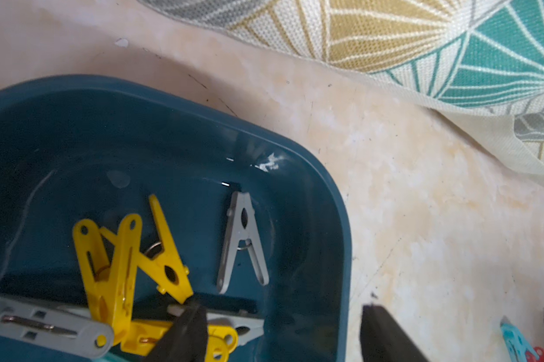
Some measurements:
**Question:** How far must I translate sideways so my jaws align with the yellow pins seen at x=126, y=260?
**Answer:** left 75 mm

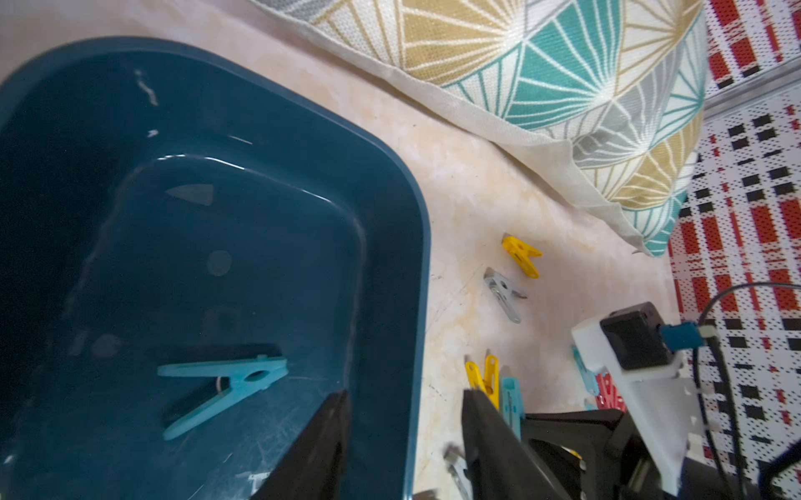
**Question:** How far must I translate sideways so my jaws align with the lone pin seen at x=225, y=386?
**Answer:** left 93 mm

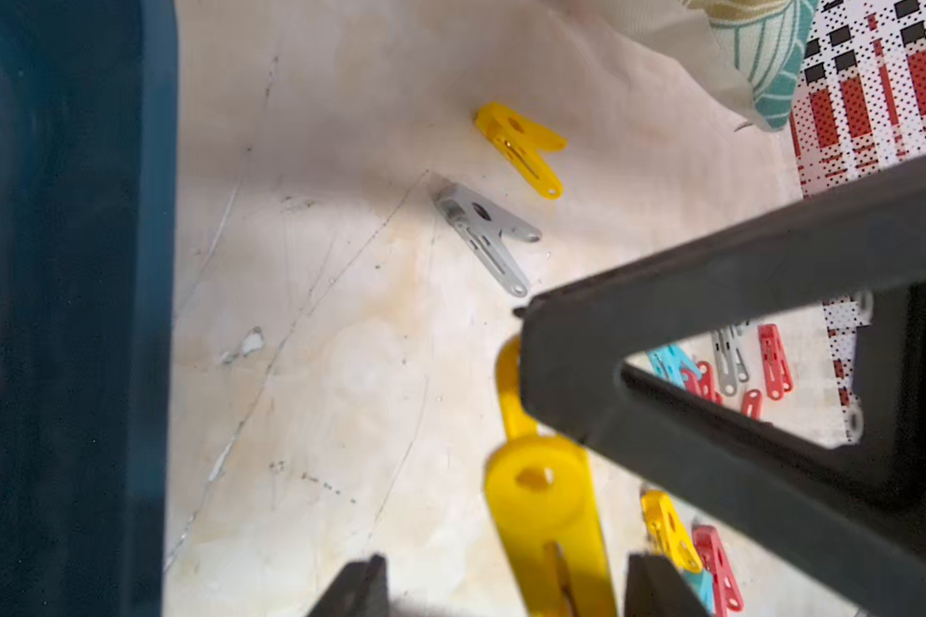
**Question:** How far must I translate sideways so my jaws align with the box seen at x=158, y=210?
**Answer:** left 57 mm

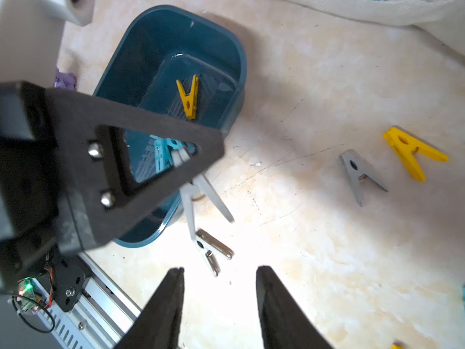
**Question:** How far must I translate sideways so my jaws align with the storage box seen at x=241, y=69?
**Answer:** right 18 mm

